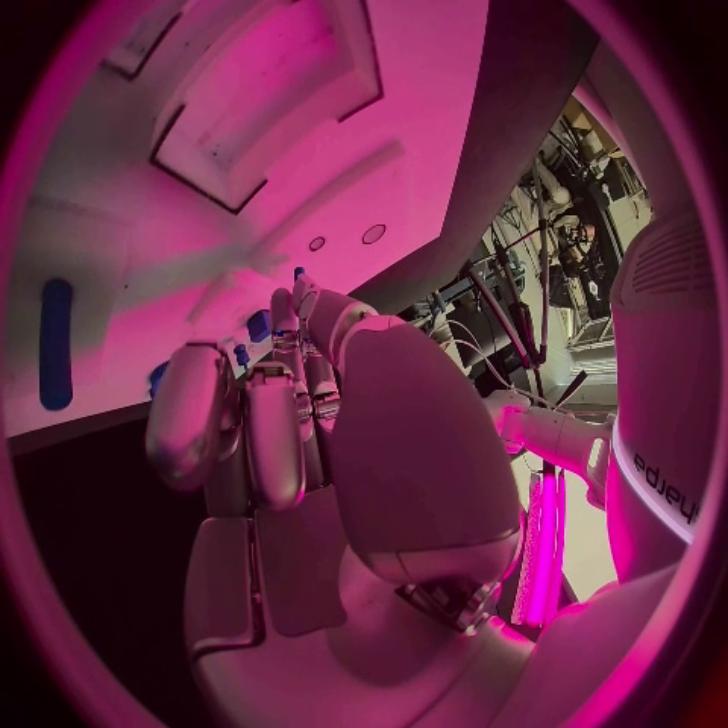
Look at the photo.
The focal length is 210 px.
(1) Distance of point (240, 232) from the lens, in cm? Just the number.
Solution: 9.5
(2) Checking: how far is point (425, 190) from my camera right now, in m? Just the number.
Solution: 0.142
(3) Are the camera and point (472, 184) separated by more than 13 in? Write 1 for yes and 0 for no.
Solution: 0
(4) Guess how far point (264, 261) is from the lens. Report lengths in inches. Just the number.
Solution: 4.9
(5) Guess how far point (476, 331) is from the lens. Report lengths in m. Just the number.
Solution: 1.354
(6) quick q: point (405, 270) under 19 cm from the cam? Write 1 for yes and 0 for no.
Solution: 0
